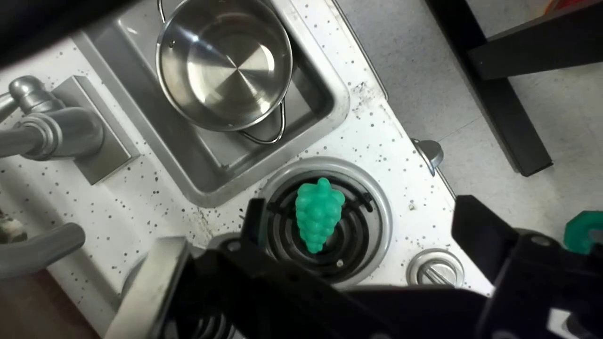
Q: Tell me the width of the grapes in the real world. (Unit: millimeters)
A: 37 millimeters
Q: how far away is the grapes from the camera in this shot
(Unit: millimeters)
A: 268 millimeters
